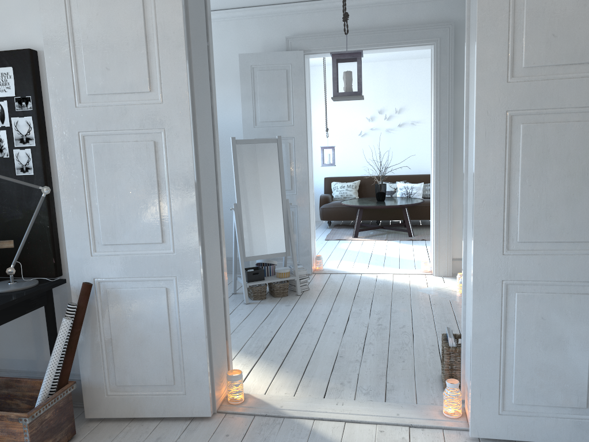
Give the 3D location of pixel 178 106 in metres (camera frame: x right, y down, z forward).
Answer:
(-0.54, -0.58, 2.38)

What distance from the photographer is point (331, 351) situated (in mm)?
3457

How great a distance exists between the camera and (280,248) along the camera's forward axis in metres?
4.84

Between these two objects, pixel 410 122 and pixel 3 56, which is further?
pixel 410 122

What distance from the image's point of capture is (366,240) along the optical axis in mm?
7460

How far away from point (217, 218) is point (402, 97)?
22.9ft

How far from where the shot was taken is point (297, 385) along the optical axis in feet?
9.80

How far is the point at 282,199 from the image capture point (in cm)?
483

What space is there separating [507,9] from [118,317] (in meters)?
2.25

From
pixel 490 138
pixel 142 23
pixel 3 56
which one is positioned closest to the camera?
pixel 490 138

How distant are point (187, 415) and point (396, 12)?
4.21m

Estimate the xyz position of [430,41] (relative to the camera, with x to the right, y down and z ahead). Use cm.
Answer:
(132, -183, 495)

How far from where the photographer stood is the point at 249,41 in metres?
5.36

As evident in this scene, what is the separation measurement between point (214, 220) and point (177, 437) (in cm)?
110

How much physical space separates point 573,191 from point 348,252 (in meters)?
4.63

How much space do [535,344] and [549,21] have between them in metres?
1.34

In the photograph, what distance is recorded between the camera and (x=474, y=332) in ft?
7.46

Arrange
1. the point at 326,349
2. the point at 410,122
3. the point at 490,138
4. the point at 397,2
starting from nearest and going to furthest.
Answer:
1. the point at 490,138
2. the point at 326,349
3. the point at 397,2
4. the point at 410,122

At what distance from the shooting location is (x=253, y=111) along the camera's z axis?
209 inches

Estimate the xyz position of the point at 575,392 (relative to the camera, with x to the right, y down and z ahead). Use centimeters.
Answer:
(123, 71, 223)

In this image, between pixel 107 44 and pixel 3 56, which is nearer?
pixel 107 44

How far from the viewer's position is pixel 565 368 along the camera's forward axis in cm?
222

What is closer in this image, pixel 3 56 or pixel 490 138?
pixel 490 138
